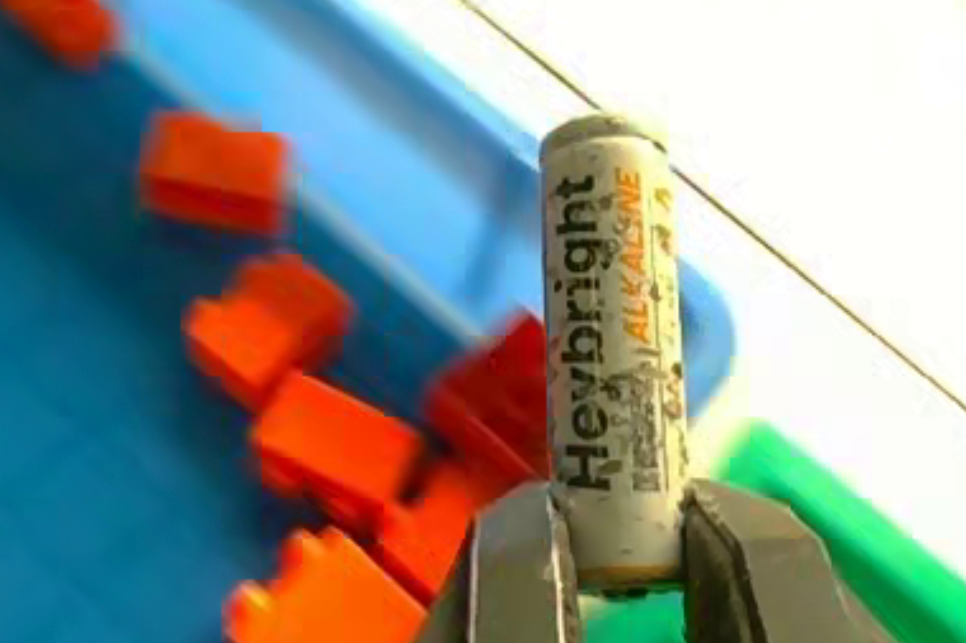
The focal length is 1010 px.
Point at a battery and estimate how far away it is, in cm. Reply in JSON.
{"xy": [616, 405], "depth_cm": 9.8}
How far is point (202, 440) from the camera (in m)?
0.218
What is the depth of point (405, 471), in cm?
21.5
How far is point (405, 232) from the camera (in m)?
0.249
